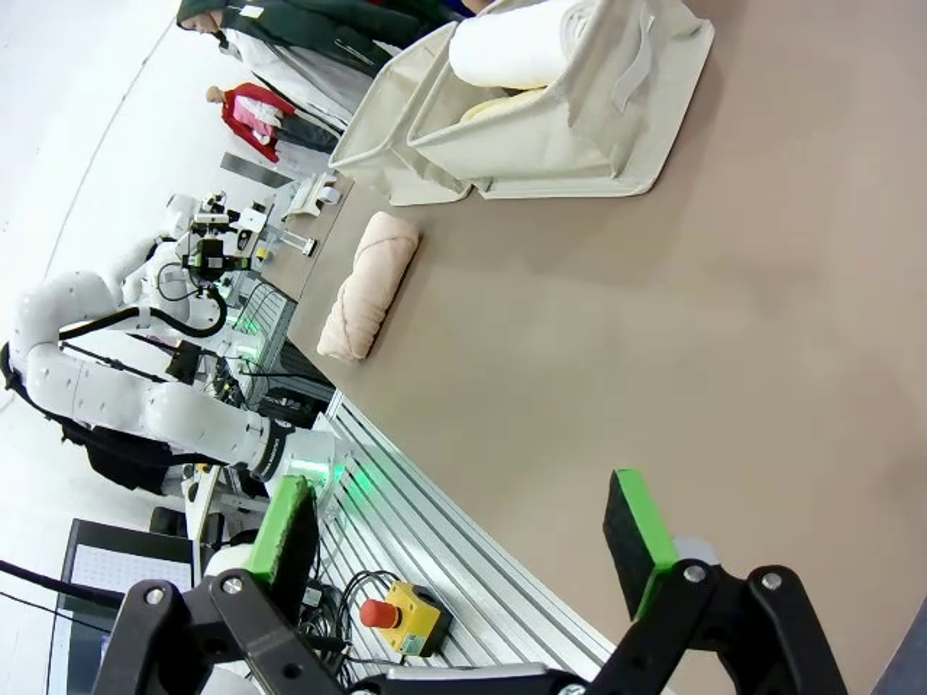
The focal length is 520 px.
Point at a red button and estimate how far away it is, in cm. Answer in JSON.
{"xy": [378, 614], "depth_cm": 59.8}
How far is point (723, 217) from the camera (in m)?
0.337
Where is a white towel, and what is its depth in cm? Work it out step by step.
Location: (387, 245)
Endpoints: (336, 358), (399, 219)
Size in the image = √((399 - 336)² + (358 - 219)²) = 153 px
Physical size ≈ 21.2 cm
Depth = focal length × physical size / size in the image = 520 × 21.2 / 153 = 72.1 cm
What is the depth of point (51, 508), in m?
3.310
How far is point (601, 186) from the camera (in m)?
0.421
